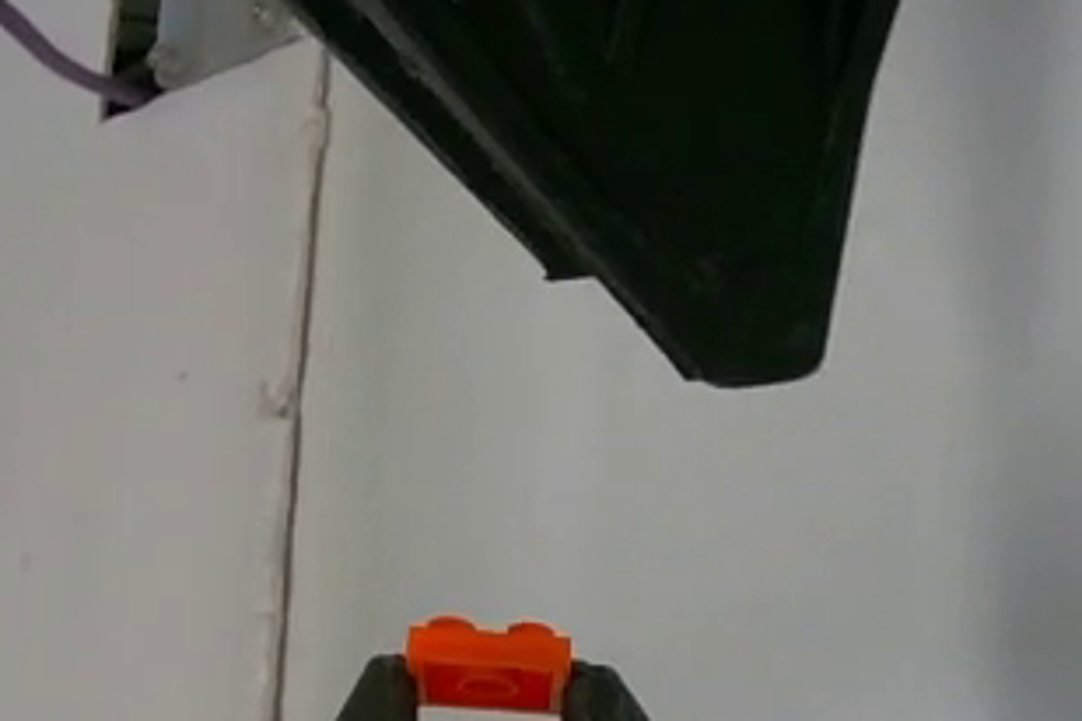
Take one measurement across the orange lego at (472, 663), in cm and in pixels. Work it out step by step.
Physical span: about 1.6 cm
Opposite edges: (406, 658), (570, 671)
Span in pixels = sqrt((570 - 406)^2 + (671 - 658)^2) = 165 px
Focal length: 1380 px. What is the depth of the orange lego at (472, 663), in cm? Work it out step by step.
Depth = focal length * physical span / span in pixels = 1380 * 1.6 / 165 = 13.4 cm
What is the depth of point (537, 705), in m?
0.14
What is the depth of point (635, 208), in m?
0.12
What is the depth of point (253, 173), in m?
0.47
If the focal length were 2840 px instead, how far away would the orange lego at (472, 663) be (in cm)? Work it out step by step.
Depth = focal length * physical span / span in pixels = 2840 * 1.6 / 165 = 27.5 cm
